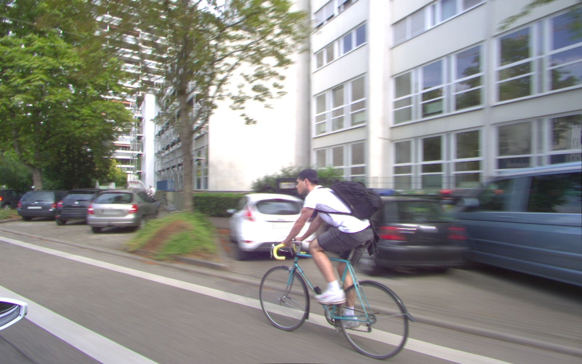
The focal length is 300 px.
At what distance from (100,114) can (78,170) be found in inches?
343

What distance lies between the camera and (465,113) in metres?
14.1

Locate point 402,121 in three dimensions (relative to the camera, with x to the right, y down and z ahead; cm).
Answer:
(684, -391, 1830)

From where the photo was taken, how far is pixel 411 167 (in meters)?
17.2

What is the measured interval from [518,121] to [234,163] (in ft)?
50.4

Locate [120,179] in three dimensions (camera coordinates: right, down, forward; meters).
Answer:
(-26.74, -1.23, 46.57)

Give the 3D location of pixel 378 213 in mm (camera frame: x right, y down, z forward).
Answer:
(771, 218, 2638)

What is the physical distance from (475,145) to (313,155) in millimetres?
9946

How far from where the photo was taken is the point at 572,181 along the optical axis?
432 centimetres

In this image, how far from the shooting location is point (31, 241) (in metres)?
8.74

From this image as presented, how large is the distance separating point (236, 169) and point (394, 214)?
717 inches

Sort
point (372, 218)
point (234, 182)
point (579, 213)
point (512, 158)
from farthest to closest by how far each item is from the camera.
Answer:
point (234, 182) > point (512, 158) > point (579, 213) > point (372, 218)

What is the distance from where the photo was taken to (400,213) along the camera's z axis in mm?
2563

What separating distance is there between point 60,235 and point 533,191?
1253 centimetres

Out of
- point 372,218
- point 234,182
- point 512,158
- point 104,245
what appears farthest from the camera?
point 234,182

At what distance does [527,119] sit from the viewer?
39.4 feet

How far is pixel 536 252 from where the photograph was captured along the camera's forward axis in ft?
15.0

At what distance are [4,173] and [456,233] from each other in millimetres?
43227

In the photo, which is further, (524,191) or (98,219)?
(98,219)

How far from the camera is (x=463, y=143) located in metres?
15.5

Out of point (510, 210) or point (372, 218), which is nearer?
point (372, 218)

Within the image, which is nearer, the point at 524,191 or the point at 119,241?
the point at 524,191

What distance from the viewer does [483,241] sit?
5.61m
